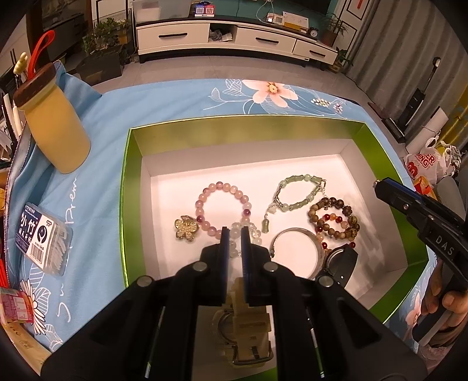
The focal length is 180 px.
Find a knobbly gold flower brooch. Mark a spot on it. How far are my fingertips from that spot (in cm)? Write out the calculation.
Where the fingertips would meet: at (233, 232), depth ≈ 13.1 cm
Knobbly gold flower brooch: at (186, 228), depth ≈ 14.8 cm
Forward = object depth - fingertip depth = 14.8 - 13.1 = 1.7 cm
Right of the fingertips ≈ -4.0 cm
Down from the fingertips ≈ 0.2 cm
Distance = sqrt(forward^2 + right^2 + down^2) = sqrt(1.7^2 + (-4.0)^2 + 0.2^2) = 4.4 cm
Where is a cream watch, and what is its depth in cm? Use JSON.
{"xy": [249, 331], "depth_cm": 7.8}
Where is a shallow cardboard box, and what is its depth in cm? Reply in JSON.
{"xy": [133, 182], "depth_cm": 11.7}
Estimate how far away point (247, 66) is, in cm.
130.6
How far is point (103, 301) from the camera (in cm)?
10.8
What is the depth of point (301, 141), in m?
0.191
